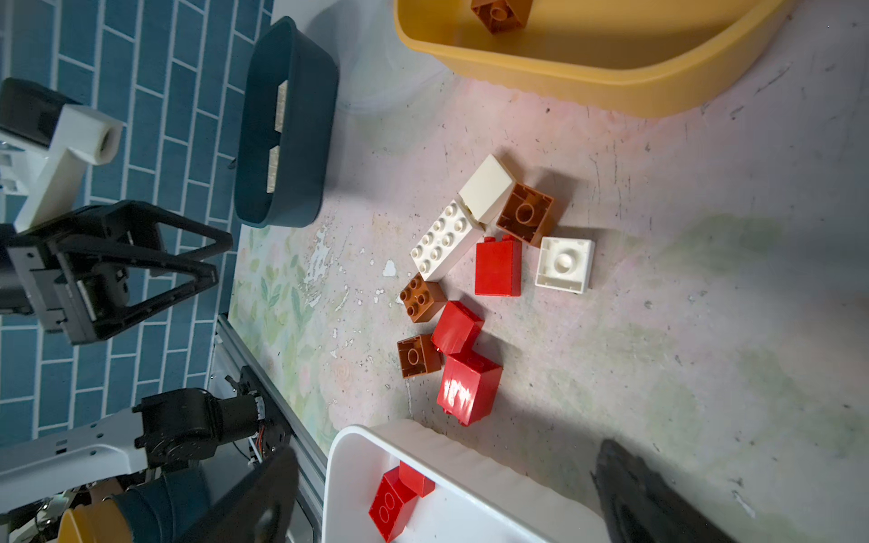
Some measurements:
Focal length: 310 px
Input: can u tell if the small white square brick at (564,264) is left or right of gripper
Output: right
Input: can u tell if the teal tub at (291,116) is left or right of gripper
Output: left
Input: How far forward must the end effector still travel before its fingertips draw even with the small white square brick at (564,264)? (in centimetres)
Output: 12.6 centimetres
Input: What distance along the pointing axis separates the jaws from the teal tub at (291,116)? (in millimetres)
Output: 344 millimetres
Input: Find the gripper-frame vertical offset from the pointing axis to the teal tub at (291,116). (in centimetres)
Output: 8.7 centimetres up
